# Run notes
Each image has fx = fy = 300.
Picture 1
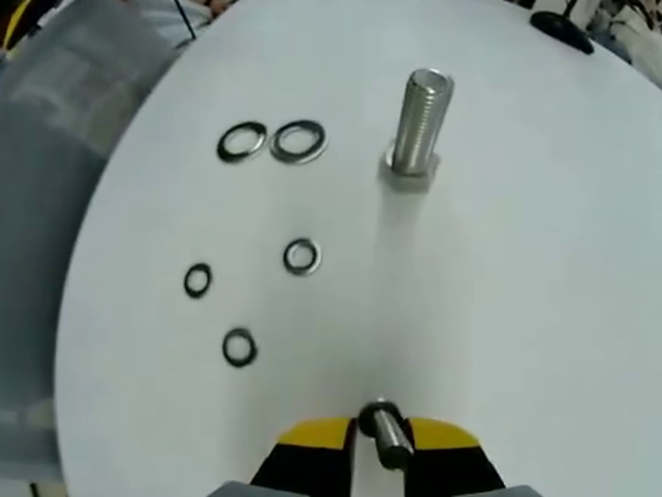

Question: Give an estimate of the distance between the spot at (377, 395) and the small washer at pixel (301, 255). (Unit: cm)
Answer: roughly 7.5 centimetres

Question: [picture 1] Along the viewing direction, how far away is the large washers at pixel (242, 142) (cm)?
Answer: roughly 17.9 centimetres

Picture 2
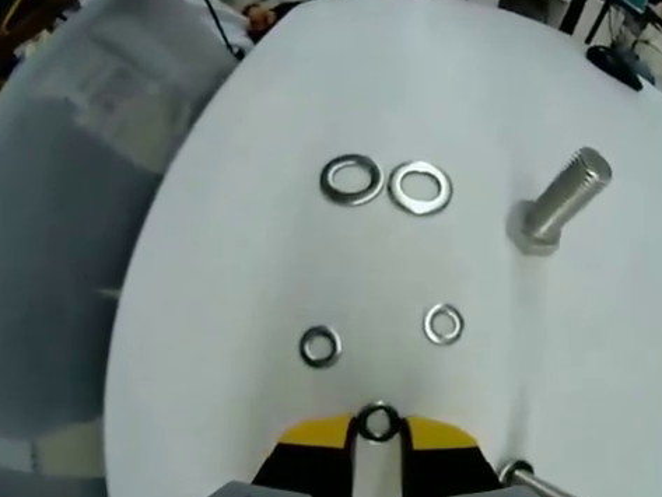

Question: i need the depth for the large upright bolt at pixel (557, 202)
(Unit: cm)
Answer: roughly 10.2 centimetres

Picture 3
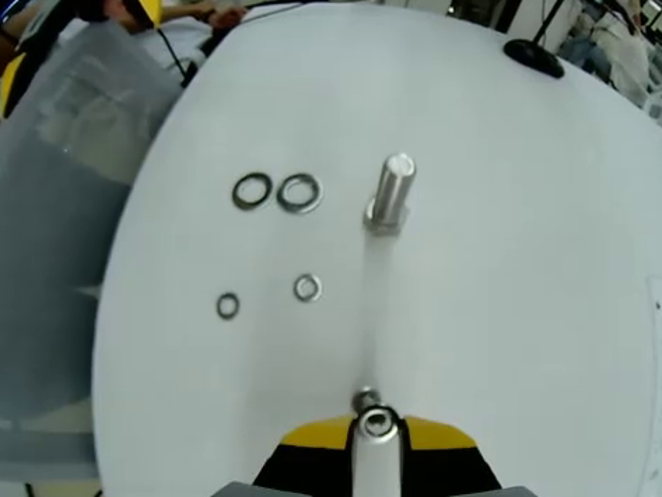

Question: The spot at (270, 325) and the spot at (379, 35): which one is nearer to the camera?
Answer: the spot at (270, 325)

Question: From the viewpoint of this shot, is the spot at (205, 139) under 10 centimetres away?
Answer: nope

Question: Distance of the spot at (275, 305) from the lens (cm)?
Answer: roughly 19.7 centimetres

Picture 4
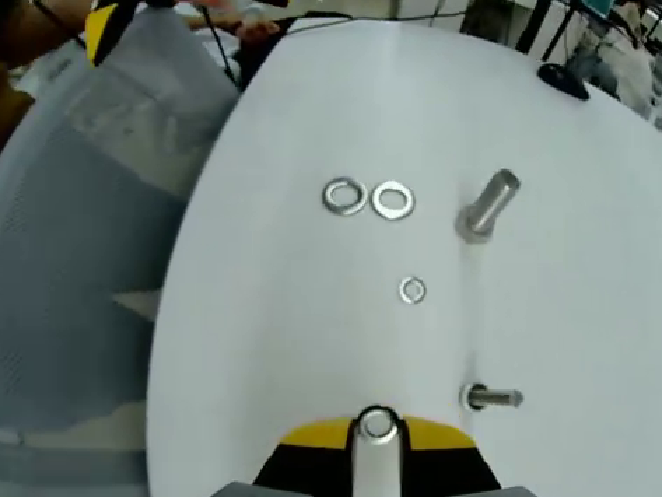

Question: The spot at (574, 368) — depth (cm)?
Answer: roughly 16.2 centimetres

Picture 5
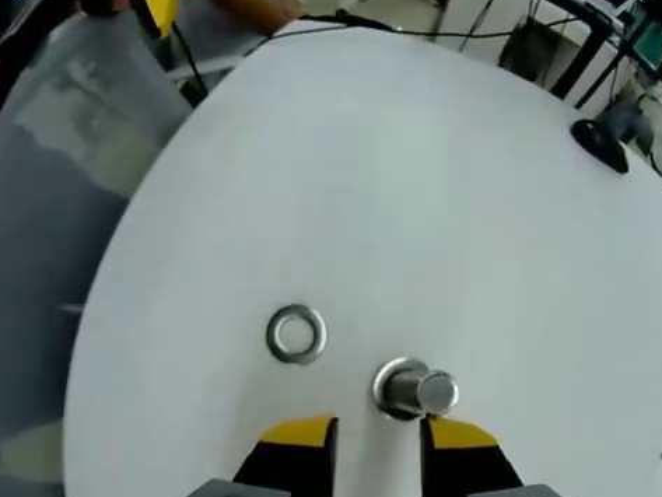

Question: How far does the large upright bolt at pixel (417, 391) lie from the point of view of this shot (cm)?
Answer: roughly 9.7 centimetres

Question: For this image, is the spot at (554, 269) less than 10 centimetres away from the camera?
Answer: nope

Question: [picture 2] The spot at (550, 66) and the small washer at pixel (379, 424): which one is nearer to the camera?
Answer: the small washer at pixel (379, 424)

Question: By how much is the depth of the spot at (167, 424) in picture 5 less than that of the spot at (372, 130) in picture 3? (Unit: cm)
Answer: 11.0 centimetres

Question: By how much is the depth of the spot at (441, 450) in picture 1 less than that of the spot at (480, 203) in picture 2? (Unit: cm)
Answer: 7.9 centimetres

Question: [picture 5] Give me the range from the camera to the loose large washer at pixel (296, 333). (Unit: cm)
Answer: roughly 16.8 centimetres

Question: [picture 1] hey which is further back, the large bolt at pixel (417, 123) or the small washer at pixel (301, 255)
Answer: the small washer

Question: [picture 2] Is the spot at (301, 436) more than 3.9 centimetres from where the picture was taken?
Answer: yep

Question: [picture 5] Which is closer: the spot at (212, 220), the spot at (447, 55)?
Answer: the spot at (212, 220)

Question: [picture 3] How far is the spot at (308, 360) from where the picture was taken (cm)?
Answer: roughly 18.3 centimetres

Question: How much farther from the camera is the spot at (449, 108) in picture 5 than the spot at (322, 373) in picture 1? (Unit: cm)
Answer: 13.7 centimetres

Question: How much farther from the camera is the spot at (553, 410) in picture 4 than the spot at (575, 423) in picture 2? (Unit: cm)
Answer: 6.0 centimetres

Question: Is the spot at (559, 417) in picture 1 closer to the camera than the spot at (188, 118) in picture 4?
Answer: yep

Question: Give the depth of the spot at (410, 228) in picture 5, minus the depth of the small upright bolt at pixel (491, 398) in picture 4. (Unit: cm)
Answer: 6.6 centimetres

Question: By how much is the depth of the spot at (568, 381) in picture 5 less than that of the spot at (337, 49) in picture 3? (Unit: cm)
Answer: 16.2 centimetres

